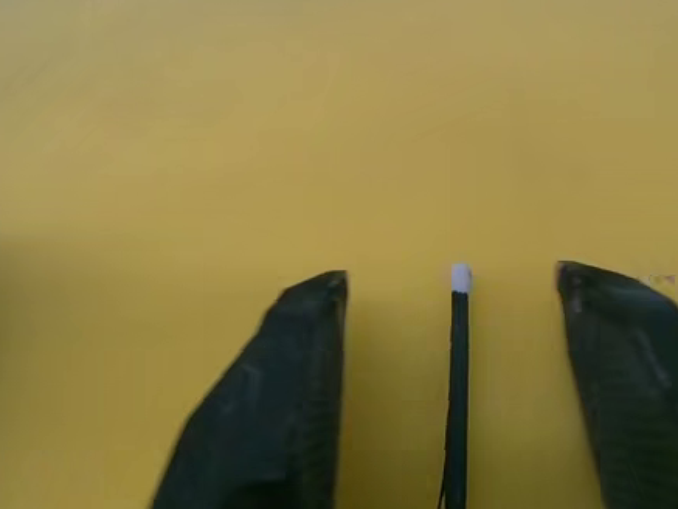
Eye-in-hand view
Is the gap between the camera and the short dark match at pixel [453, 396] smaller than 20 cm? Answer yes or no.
yes
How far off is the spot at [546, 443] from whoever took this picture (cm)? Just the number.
8.4
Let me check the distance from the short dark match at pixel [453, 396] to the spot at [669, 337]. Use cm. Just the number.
3.3
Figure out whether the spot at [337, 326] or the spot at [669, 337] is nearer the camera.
spot at [669, 337]
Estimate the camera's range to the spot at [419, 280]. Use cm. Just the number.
10.8
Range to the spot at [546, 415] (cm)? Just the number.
8.7
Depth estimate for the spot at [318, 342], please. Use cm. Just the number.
7.7
